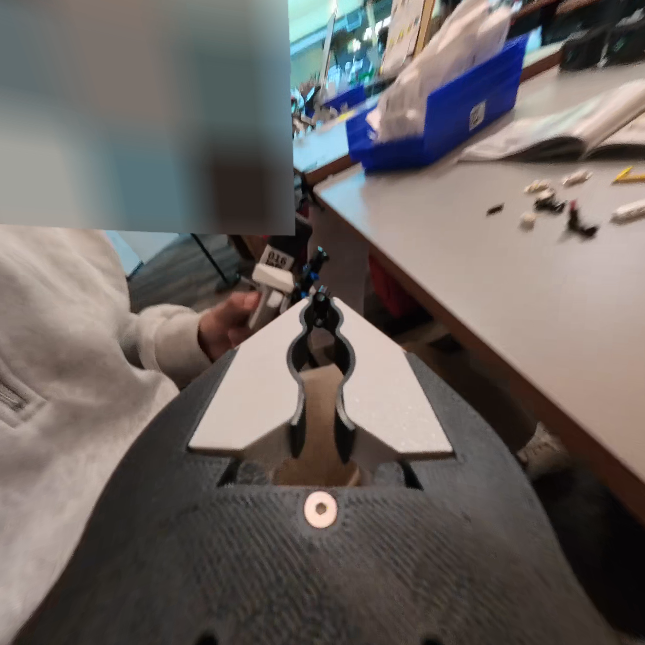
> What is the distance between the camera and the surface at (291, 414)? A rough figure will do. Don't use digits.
Three inches.
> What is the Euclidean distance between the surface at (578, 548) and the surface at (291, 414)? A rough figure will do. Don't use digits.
Thirty-five inches.
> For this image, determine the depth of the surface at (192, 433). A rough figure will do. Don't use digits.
Three inches.
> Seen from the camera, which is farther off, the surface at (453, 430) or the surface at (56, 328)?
The surface at (56, 328).
